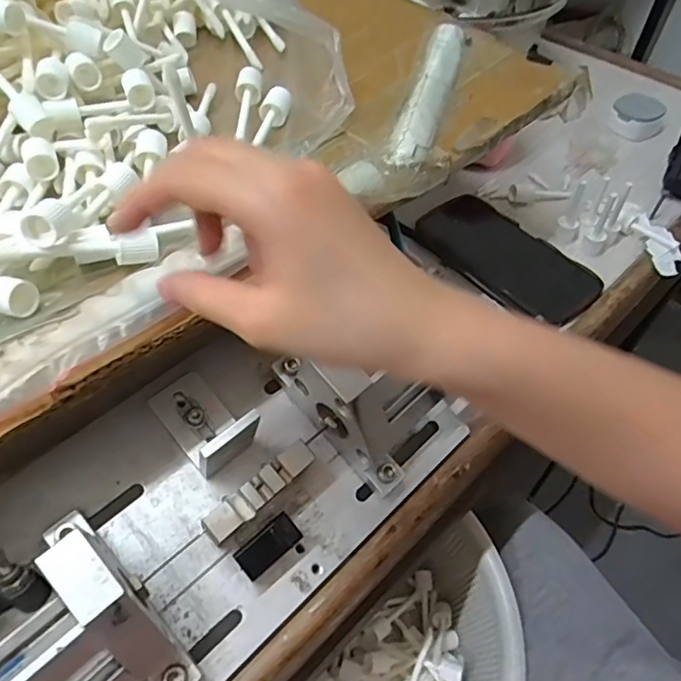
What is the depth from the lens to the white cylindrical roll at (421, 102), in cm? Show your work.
Edges: (458, 25), (401, 166)
True span parallel to the image plane ≈ 10.7 cm
Span in pixels = sqrt((458 - 401)^2 + (166 - 25)^2) = 152 px
Focal length ≈ 540 px
Depth = focal length * true span / span in pixels = 540 * 10.7 / 152 = 38.0 cm
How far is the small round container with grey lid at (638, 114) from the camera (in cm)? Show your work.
Edges: (610, 117), (664, 117)
True span parallel to the image plane ≈ 6.4 cm
Span in pixels = 664 - 610 = 54 px
Depth = focal length * true span / span in pixels = 540 * 6.4 / 54 = 64.0 cm
